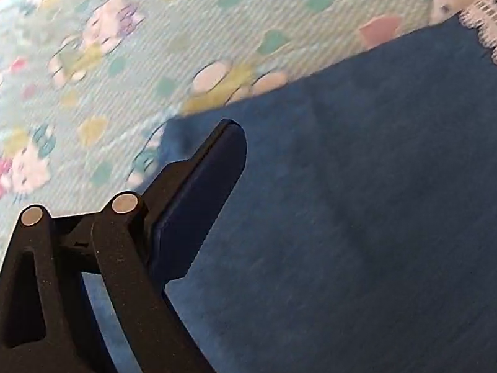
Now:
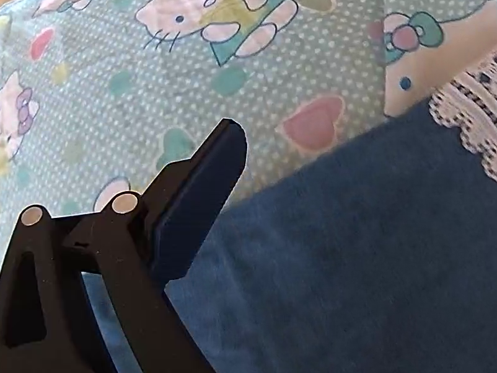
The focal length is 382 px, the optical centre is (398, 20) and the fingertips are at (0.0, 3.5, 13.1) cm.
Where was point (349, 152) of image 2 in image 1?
[405, 39]
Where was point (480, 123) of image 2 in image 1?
[492, 29]
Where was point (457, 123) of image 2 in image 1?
[476, 26]
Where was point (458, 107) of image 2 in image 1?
[478, 17]
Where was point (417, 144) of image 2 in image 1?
[450, 36]
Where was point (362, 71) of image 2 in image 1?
[416, 2]
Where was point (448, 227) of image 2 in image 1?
[467, 88]
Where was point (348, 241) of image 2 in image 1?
[400, 90]
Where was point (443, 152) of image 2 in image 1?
[467, 41]
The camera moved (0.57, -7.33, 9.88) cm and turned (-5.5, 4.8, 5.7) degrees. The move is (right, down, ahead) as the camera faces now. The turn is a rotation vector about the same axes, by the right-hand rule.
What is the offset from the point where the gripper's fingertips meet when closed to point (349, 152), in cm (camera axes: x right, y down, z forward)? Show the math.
Match in image 1: (405, 39)
Lens distortion: small
Without the rotation = (405, 39) rotated by (5.5, -4.8, -5.7) degrees = (373, 3)
Disparity in y = 3 − 152 = -149 px
Pixels from centre = 3 − 20 = -17 px
Depth = (focal length × move down − pixels from centre × move ahead) / disparity = (382 × (-7.33) − (-17) × 9.88) / (-149) = (-2800.06 − (-167.96)) / (-149) = -2632.1 / (-149) = 17.7 cm
Right of the camera ≈ -2.4 cm
Down from the camera ≈ 6.4 cm
Offset = (right, down, depth) − fingertips = (-2.4, 6.4, 17.7) − (0.0, 3.5, 13.1) = (-2.4, 2.9, 4.6) cm
Between the fingers? no
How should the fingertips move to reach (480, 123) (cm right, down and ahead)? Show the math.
Match in image 1: (492, 29)
Lens distortion: small
Without the rotation = (492, 29) rotated by (5.5, -4.8, -5.7) degrees = (458, -15)
Disparity in y = -15 − 123 = -138 px
Pixels from centre = -15 − 20 = -35 px
Depth = (focal length × move down − pixels from centre × move ahead) / disparity = (382 × (-7.33) − (-35) × 9.88) / (-138) = (-2800.06 − (-345.8)) / (-138) = -2454.26 / (-138) = 17.8 cm
Right of the camera ≈ 4.0 cm
Down from the camera ≈ 5.0 cm
Offset = (right, down, depth) − fingertips = (4.0, 5.0, 17.8) − (0.0, 3.5, 13.1) = (4.0, 1.5, 4.7) cm
Between the fingers? no
